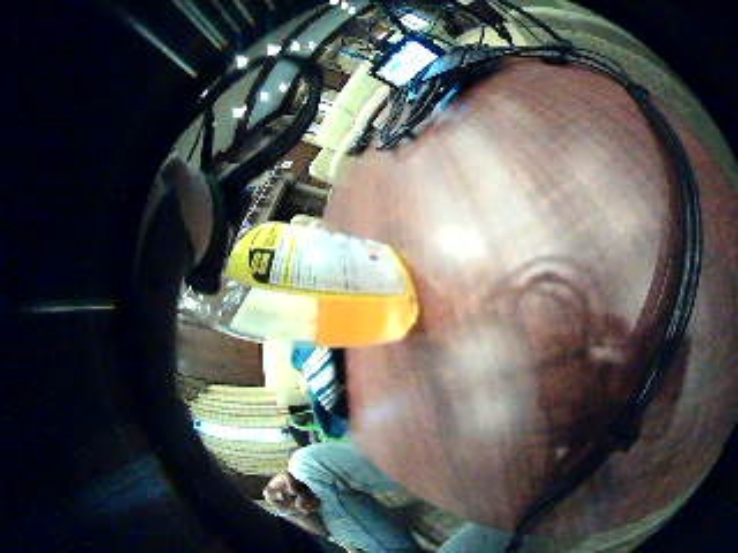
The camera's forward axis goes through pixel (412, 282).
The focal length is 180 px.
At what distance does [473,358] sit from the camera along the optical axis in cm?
7.4

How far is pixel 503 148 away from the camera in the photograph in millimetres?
66

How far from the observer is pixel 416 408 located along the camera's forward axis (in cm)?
10.0

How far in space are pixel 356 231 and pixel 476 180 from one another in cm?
21.1

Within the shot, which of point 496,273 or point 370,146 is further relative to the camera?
point 370,146

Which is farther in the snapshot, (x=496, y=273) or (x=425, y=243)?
(x=425, y=243)

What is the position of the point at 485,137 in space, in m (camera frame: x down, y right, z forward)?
(-0.085, 0.042, 0.076)

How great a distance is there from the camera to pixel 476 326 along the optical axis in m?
0.076

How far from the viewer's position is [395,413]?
11.7cm

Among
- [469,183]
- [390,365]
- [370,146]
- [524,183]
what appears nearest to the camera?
[524,183]

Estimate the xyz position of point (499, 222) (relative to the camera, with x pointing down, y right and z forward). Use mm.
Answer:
(-27, 38, 70)

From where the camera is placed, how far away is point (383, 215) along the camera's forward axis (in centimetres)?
18.4

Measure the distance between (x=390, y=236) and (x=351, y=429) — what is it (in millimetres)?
274

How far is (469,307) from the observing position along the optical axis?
0.266 feet

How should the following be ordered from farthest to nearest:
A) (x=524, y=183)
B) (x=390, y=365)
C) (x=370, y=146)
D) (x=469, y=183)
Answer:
1. (x=370, y=146)
2. (x=390, y=365)
3. (x=469, y=183)
4. (x=524, y=183)

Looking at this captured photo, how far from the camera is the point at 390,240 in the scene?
16.3 centimetres

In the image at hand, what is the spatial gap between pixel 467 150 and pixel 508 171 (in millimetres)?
40

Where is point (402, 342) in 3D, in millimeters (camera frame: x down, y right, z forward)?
(43, -7, 122)

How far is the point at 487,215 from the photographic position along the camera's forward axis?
7.6 cm

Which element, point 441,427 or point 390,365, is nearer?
point 441,427

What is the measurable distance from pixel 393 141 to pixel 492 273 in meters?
0.198

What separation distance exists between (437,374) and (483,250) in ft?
0.234

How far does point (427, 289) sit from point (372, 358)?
3.69 inches
